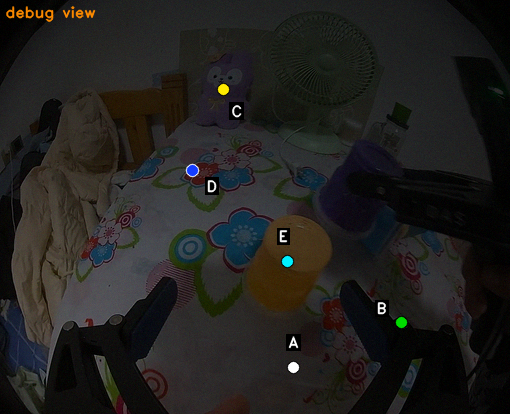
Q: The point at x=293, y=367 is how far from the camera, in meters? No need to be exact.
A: 0.14 m.
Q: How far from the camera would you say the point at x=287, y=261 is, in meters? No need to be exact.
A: 0.13 m.
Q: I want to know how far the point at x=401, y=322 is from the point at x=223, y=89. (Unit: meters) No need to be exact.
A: 0.51 m.
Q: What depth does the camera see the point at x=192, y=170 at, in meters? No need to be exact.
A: 0.32 m.
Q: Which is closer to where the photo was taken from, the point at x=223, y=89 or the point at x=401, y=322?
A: The point at x=401, y=322.
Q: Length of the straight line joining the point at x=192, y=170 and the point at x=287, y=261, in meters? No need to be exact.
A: 0.26 m.
